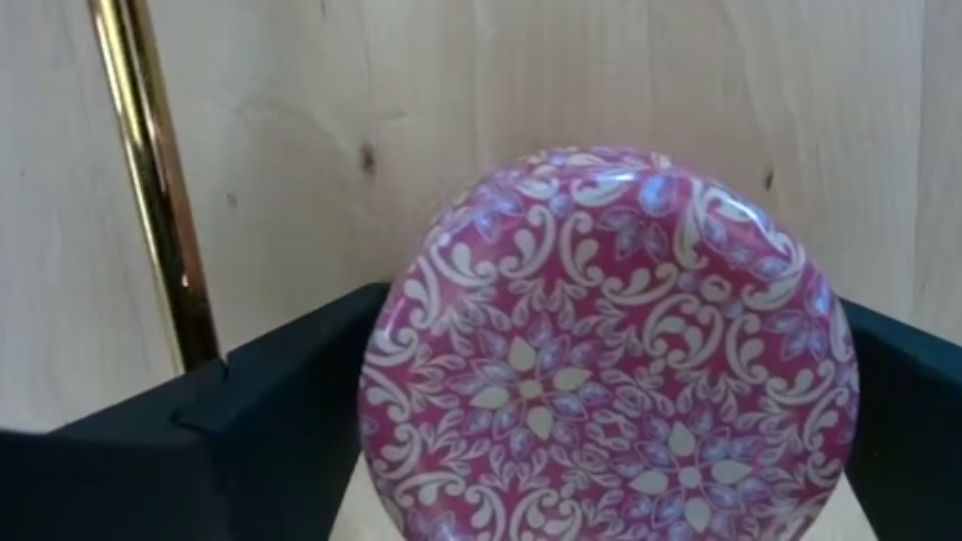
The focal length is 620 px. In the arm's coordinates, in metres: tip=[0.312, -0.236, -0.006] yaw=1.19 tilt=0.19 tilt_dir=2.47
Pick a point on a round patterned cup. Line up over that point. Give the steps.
Round patterned cup: at (611, 373)
Spot straight below the gripper: (588, 312)
Error right in the image ≈ -0.003 m
Error up in the image ≈ 0.006 m (measured in the arm's xy plane; from this camera angle, the point appears below the landing spot)
Image right, in the arm's axes = (cos(yaw), sin(yaw)) = (cos(1.19), sin(1.19)) = (0.372, 0.928)
Image up, in the arm's axes = (-sin(yaw), cos(yaw)) = (-0.928, 0.372)
Move = error right × image right + error up × image up = -0.003 × (0.372, 0.928) + 0.006 × (-0.928, 0.372) = (-0.007, -0.001) m
Target = tip + move = (0.312, -0.236) + (-0.007, -0.001) = (0.305, -0.237) m
Distance to move = √((-0.007)² + (-0.001)²) = 0.007 m
Already lined up (within 0.02 m)? 0.007 < 0.02, so yes
